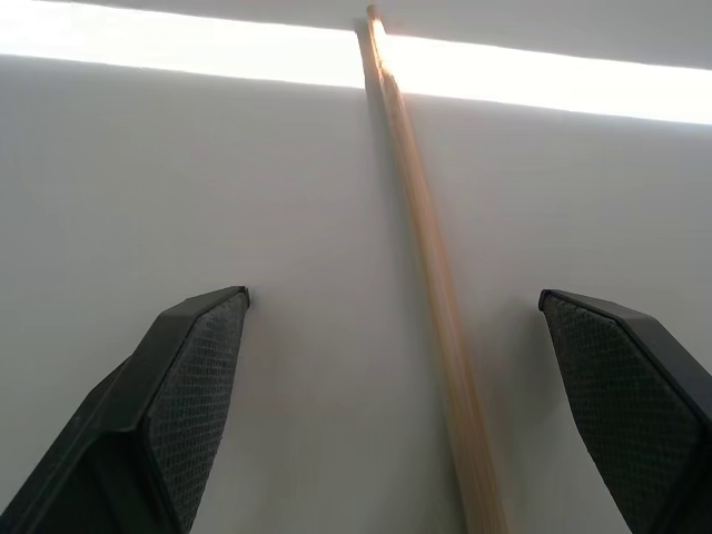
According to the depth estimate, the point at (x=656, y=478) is 6.2 centimeters from the camera.
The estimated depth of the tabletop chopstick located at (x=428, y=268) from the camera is 10.7 centimeters.
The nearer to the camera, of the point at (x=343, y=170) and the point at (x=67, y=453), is the point at (x=67, y=453).
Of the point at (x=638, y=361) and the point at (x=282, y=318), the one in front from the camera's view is the point at (x=638, y=361).
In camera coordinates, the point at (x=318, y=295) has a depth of 10.5 centimeters.
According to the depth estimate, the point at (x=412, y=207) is 11.4 centimeters from the camera.
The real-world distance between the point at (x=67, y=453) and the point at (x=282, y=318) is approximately 5.3 centimeters.
